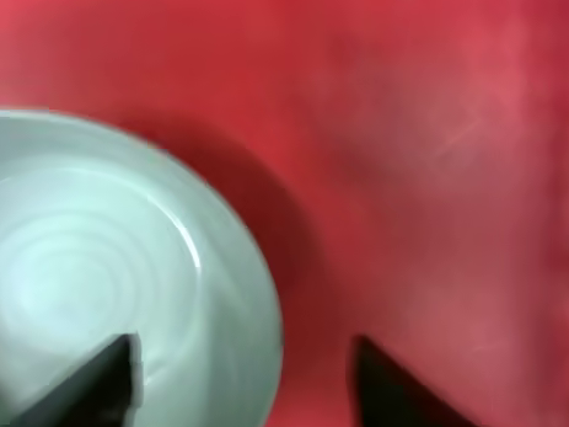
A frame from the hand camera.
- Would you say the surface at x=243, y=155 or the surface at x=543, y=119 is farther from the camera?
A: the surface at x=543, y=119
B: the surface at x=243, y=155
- A
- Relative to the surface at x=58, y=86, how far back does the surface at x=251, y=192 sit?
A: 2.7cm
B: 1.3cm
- A
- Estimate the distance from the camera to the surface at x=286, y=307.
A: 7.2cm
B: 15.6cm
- B
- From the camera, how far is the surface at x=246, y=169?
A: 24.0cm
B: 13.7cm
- B
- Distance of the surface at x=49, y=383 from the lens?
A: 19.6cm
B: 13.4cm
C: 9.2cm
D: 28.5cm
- B
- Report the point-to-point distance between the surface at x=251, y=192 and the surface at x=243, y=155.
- 1.3cm.
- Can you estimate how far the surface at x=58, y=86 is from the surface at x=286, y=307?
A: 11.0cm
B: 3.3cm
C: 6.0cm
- A
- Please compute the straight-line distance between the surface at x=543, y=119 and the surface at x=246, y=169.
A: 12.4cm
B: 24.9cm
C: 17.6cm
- A
